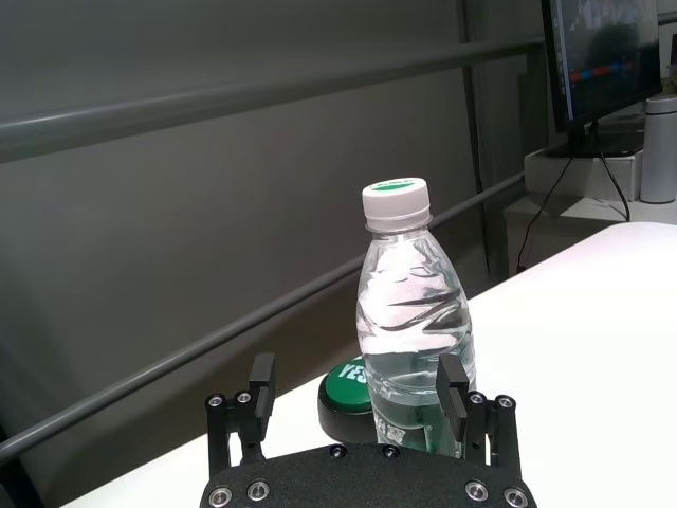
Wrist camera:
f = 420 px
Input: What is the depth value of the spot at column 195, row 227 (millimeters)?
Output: About 804 mm
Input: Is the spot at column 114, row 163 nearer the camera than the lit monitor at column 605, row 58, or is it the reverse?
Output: The spot at column 114, row 163
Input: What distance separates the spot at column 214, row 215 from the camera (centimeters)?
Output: About 82.3 cm
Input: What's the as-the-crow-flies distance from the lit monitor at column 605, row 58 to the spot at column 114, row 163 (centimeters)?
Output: About 104.5 cm
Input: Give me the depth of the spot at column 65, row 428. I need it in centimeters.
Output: About 53.2 cm
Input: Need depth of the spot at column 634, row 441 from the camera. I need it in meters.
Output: About 0.296 m
